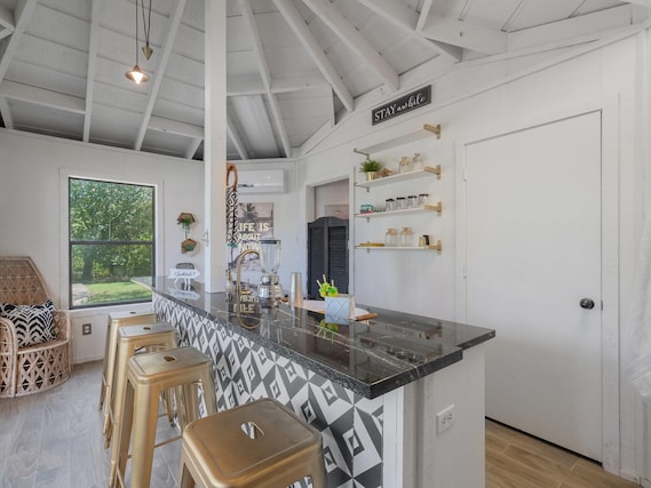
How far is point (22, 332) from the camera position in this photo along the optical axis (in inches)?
119

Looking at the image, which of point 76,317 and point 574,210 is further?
point 76,317

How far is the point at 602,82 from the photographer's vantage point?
2.09m

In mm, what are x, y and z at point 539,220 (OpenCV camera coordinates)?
(1433, -161, 2339)

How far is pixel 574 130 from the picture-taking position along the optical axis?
2188mm

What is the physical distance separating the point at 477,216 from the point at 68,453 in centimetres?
327

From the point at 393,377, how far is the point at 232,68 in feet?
11.2

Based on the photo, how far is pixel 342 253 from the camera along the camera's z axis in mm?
3943

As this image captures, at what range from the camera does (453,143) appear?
2802mm

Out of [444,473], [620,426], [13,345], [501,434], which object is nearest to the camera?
[444,473]

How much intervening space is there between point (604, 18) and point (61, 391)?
195 inches

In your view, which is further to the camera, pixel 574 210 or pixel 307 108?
pixel 307 108

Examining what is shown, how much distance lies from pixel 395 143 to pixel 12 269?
13.3 feet

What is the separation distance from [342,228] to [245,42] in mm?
2091

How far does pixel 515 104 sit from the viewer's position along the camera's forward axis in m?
2.45

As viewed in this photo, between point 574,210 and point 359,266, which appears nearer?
point 574,210

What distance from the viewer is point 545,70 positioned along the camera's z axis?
7.59ft

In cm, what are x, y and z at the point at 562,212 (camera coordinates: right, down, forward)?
(152, -21, 224)

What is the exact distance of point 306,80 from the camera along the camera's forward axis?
3378mm

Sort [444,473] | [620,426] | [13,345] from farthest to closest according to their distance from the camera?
[13,345], [620,426], [444,473]

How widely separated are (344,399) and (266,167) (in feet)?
13.0

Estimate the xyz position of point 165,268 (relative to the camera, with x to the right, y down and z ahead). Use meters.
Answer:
(-2.10, 0.31, 4.36)

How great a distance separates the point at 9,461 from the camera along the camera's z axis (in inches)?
79.8
